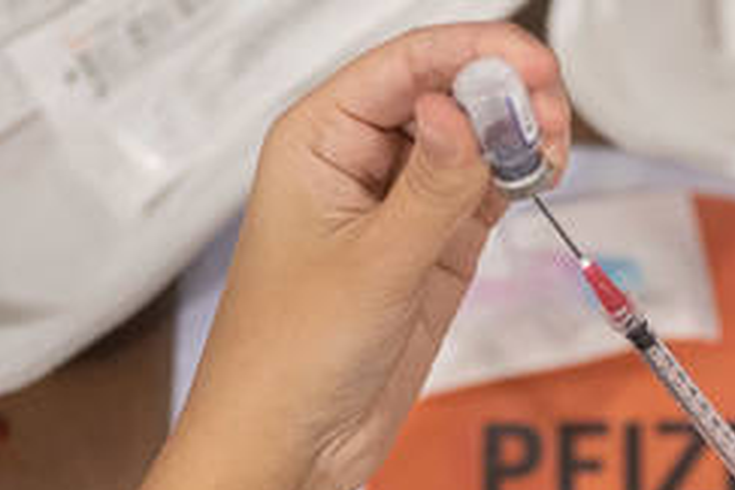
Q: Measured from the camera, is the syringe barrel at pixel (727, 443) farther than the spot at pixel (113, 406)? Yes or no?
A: No.
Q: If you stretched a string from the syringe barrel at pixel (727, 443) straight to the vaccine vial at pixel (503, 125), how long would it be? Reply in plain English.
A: The distance of the syringe barrel at pixel (727, 443) from the vaccine vial at pixel (503, 125) is about 4.7 inches.
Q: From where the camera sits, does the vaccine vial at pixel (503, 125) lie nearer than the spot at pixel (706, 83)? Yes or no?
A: Yes.
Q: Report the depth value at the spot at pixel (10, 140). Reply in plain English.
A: The distance from the camera to the spot at pixel (10, 140) is 24.0 inches.
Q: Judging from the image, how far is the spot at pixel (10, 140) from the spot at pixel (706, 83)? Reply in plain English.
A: The spot at pixel (10, 140) and the spot at pixel (706, 83) are 9.2 inches apart.
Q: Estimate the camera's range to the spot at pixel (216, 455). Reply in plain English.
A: The camera sees the spot at pixel (216, 455) at a depth of 19.1 inches.
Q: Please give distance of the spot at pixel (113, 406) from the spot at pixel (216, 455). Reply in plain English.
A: In the real scene, the spot at pixel (113, 406) and the spot at pixel (216, 455) are separated by 6.3 inches, point to point.
